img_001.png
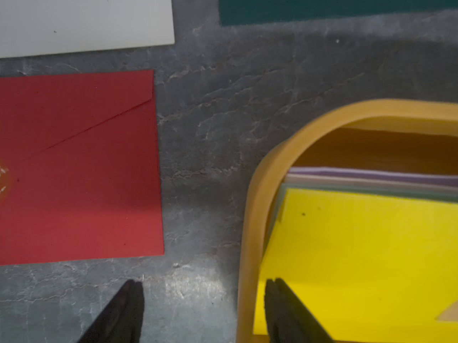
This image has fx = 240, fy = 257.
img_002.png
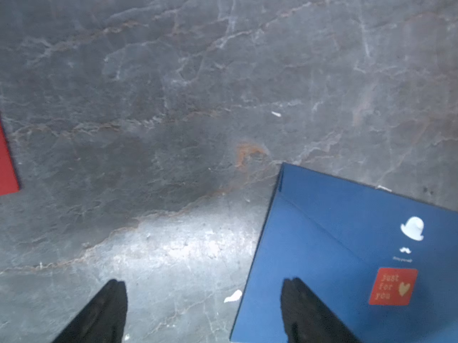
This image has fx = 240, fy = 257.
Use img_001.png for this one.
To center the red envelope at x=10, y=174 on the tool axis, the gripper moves 12.0 cm to the left and 0.9 cm up.
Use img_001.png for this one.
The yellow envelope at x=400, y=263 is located 8.9 cm from the end effector's fingertips.
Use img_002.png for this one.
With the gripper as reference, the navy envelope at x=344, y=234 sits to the right.
